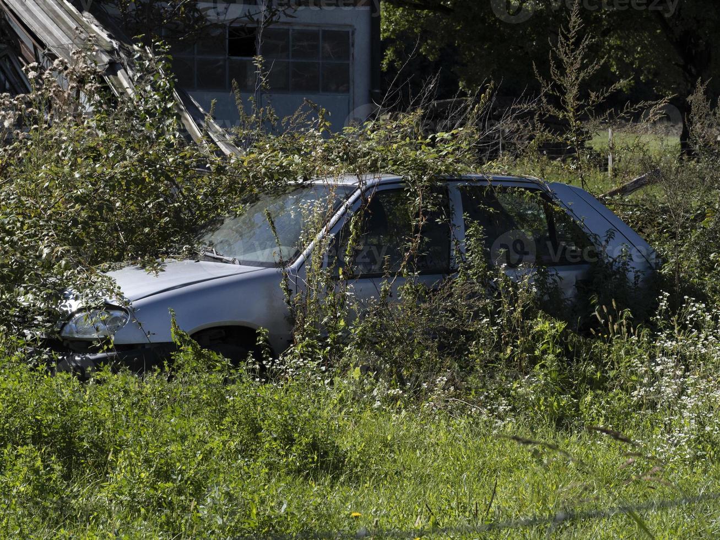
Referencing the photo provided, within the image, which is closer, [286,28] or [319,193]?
[319,193]

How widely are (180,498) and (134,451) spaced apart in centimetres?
74

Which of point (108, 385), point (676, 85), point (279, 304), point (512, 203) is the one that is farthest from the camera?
point (676, 85)

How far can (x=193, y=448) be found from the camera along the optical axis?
23.9ft

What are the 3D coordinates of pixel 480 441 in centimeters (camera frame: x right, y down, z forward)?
(64, 90, 868)

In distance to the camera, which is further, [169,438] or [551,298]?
[551,298]

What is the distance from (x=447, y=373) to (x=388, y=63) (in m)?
49.8

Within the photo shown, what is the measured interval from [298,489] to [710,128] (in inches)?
616

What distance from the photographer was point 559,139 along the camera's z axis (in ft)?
59.9

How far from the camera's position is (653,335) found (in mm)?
12516

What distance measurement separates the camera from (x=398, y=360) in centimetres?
1037

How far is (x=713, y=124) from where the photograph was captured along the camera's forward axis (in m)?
20.9

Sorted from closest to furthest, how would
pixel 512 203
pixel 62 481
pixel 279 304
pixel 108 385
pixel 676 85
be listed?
pixel 62 481, pixel 108 385, pixel 279 304, pixel 512 203, pixel 676 85

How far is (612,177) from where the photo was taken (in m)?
26.5

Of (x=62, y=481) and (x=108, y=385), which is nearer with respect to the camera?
(x=62, y=481)

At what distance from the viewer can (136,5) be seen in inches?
976

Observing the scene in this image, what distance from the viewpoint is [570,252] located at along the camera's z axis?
42.9 ft

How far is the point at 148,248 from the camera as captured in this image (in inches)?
505

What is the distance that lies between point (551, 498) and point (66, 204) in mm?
6190

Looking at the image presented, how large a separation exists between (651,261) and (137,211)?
4295 millimetres

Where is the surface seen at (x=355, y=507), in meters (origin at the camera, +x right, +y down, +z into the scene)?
(-0.02, 1.01, 7.00)

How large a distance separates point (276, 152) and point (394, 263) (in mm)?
2619

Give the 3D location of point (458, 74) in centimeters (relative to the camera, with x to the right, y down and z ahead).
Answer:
(303, -601, 5056)
